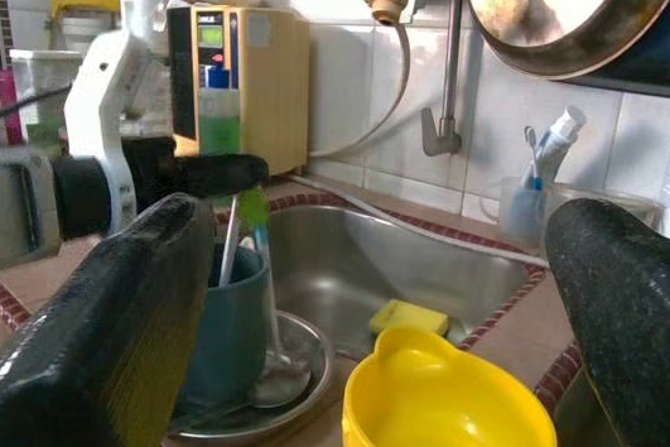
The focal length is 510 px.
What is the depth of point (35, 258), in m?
0.241
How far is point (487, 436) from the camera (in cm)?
28.6
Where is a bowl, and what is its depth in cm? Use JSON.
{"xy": [440, 424], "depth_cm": 30.1}
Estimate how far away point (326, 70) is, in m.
0.910
